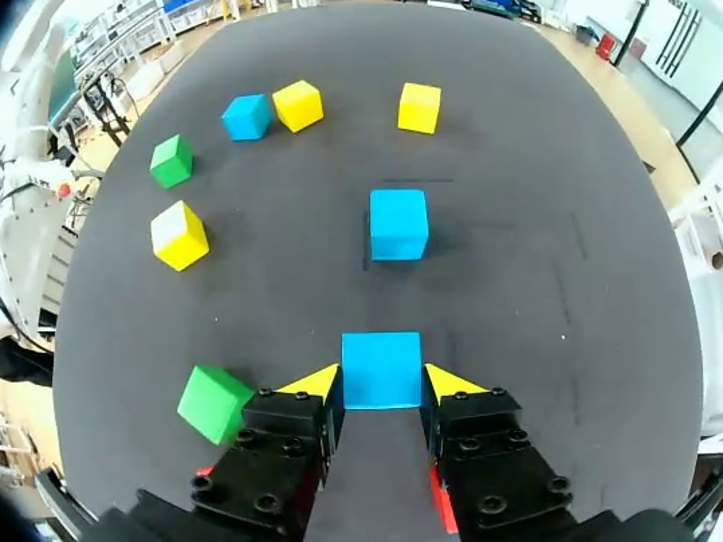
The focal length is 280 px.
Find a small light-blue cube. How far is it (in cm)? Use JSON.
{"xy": [247, 117], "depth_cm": 18.5}
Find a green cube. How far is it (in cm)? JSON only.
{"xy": [215, 396], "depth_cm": 10.7}
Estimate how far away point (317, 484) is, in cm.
5.6
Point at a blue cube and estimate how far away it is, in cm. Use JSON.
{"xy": [397, 211], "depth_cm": 14.9}
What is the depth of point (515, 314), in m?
0.161
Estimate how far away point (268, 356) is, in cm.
14.5
